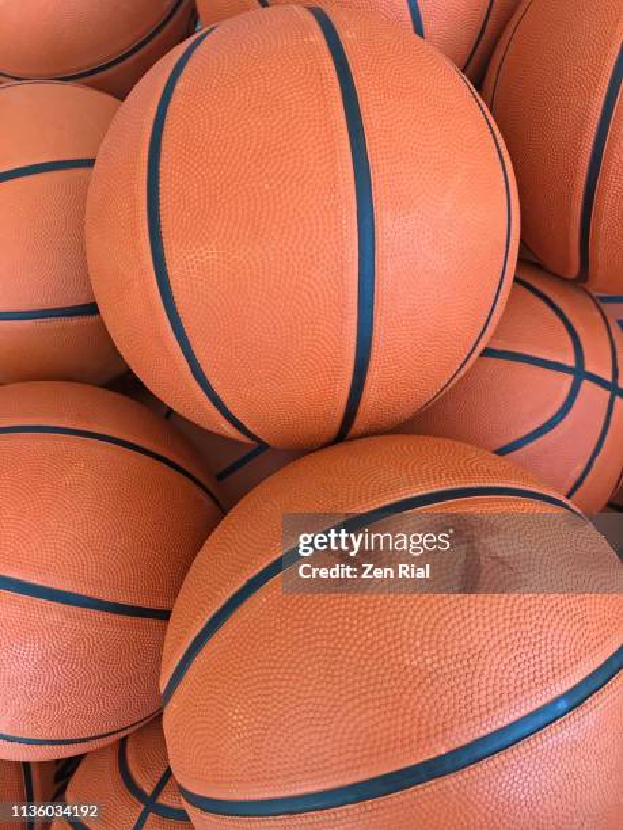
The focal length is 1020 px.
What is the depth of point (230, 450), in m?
0.78
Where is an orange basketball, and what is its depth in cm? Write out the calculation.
Location: (303, 227)
Edge pixels: (221, 430), (380, 19)
Span in the image = sqrt((380 - 221)^2 + (430 - 19)^2) = 441 px
Real span: about 25.6 cm
Depth = focal length * real span / span in the image = 1020 * 25.6 / 441 = 59.2 cm
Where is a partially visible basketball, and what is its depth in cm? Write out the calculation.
Location: (130, 784)
Edge pixels: (69, 783), (177, 785)
Span in the image = sqrt((177 - 69)^2 + (785 - 783)^2) = 108 px
Real span: about 7.4 cm
Depth = focal length * real span / span in the image = 1020 * 7.4 / 108 = 69.9 cm
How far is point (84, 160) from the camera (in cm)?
73.9
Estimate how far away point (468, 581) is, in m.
0.54
